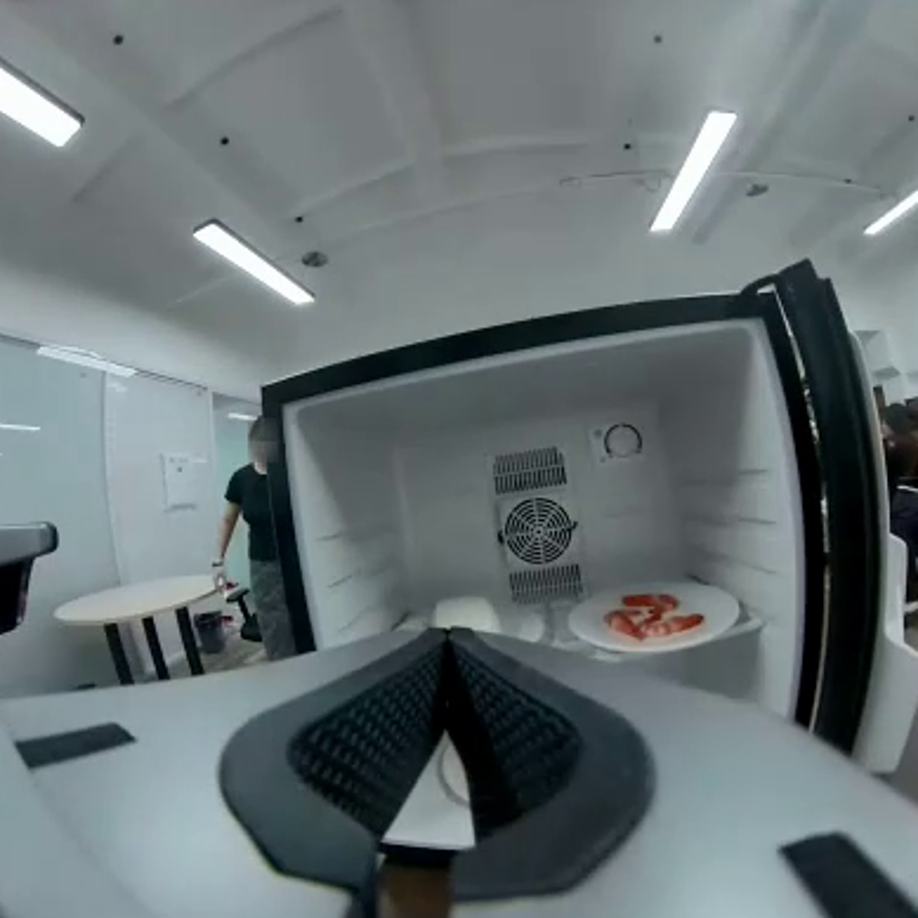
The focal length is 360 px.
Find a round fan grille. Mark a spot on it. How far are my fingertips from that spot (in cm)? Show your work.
Where the fingertips would meet: at (434, 629), depth ≈ 10.7 cm
Round fan grille: at (536, 532), depth ≈ 44.2 cm
Ahead = object depth − fingertip depth = 44.2 − 10.7 = 33.5 cm
Right of the fingertips ≈ 10.9 cm
Down from the fingertips ≈ 3.6 cm
Distance = √(ahead² + right² + down²) = √(33.5² + 10.9² + 3.6²) = 35.4 cm
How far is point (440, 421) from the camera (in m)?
0.392
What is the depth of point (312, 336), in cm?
389.9
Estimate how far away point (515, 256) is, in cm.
342.1
